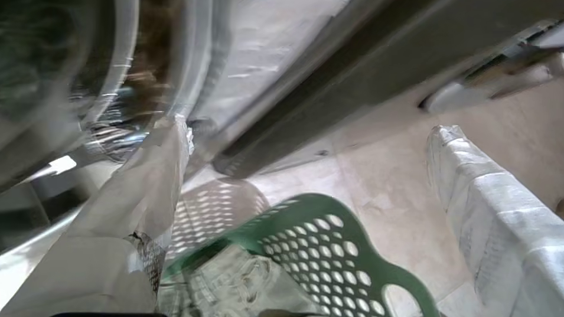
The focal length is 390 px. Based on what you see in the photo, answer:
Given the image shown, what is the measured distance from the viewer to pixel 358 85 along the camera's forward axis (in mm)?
323

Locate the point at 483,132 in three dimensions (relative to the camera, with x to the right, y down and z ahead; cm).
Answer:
(59.1, -7.8, 112.7)

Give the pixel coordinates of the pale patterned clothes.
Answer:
(228, 298)

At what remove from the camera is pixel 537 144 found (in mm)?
1210

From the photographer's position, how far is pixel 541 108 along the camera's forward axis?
1283 mm

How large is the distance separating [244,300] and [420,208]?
20.75 inches

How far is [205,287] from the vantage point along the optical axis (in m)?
0.59

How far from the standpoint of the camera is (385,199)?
0.91m

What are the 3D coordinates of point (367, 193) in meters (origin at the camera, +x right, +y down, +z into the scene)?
(0.195, 0.081, 0.890)

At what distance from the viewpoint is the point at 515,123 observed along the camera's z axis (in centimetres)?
119.8

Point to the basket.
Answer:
(334, 262)

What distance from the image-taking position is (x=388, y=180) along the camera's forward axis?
927mm

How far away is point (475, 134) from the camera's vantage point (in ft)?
3.61
